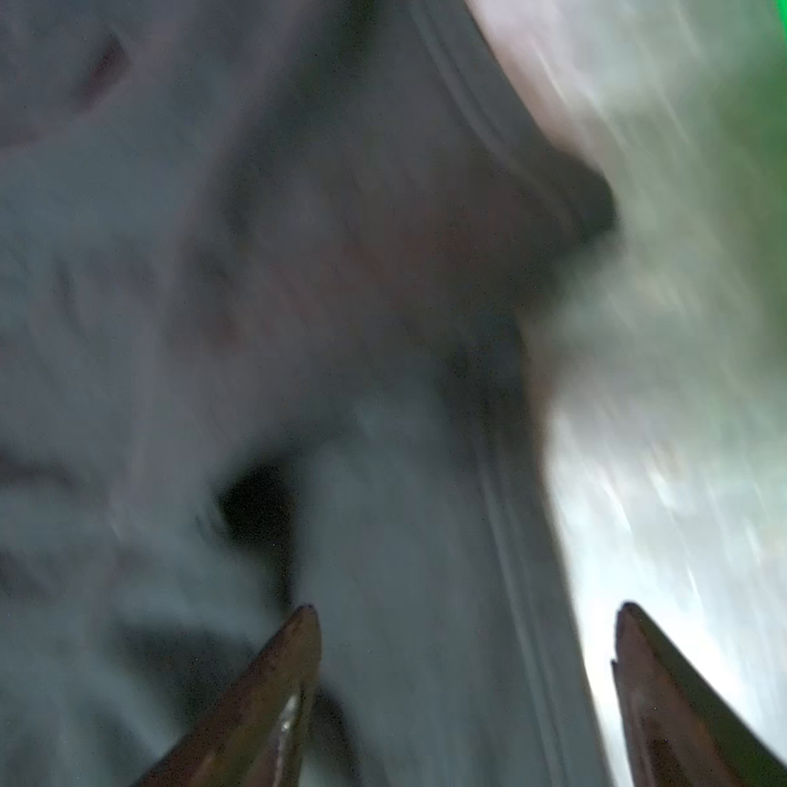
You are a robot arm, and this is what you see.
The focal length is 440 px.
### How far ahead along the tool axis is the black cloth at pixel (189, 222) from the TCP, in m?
Around 0.126 m.

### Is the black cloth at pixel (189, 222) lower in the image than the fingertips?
No.

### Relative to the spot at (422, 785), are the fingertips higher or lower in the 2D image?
Higher.

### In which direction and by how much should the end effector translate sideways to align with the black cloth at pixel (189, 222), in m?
0.106 m left.

